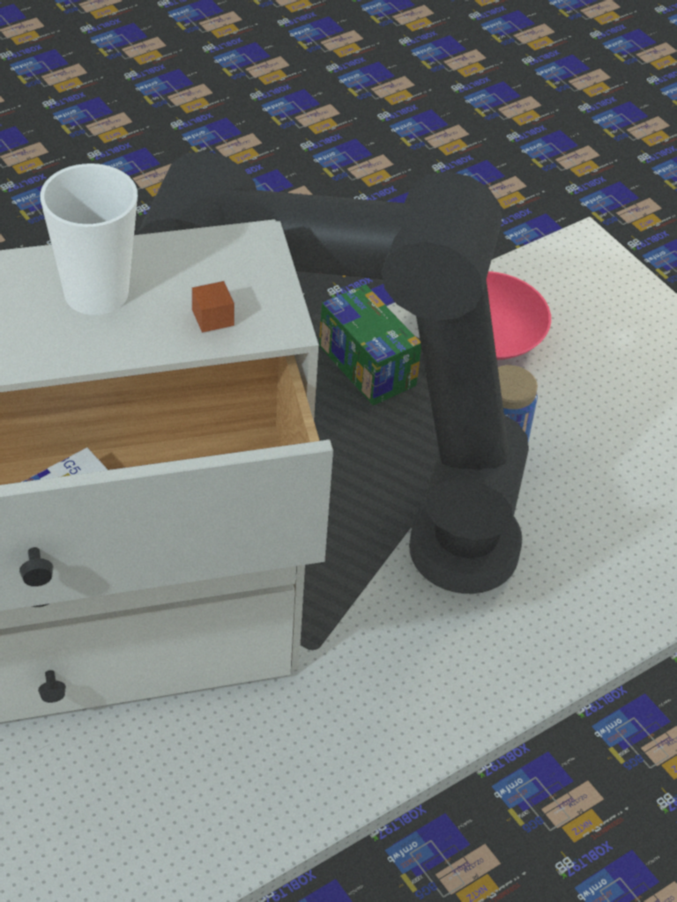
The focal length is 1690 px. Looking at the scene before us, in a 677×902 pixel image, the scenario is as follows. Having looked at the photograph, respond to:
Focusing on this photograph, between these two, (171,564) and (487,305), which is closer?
(171,564)

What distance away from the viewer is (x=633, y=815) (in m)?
2.75

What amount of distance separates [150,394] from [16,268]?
16.2 cm

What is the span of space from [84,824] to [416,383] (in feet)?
2.33

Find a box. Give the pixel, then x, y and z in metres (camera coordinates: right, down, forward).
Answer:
(369,344), at (0.038, -0.128, 2.033)

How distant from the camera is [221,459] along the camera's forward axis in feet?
4.48

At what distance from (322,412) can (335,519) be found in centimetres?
16.7

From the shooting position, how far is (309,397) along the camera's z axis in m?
1.49

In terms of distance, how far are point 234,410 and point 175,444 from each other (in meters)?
0.06

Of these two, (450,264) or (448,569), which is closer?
(450,264)

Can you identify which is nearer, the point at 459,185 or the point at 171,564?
the point at 171,564

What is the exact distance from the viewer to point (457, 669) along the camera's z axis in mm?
1823

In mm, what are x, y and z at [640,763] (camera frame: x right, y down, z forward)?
(504, 522, 2819)

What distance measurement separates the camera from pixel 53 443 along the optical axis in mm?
1541

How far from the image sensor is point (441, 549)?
188.7 cm

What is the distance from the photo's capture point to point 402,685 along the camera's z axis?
180.6 cm

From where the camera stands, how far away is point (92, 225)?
4.470ft

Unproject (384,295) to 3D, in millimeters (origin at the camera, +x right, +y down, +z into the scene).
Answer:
(97, -325, 3533)
